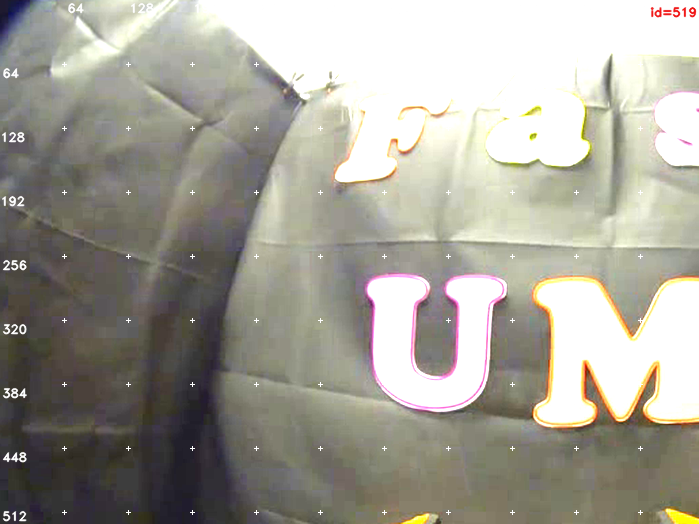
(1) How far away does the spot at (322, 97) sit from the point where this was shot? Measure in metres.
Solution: 1.322
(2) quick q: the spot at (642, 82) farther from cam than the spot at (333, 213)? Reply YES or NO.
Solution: NO.
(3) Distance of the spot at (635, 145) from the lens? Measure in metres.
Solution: 0.682
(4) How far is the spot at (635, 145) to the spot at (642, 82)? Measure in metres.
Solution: 0.216
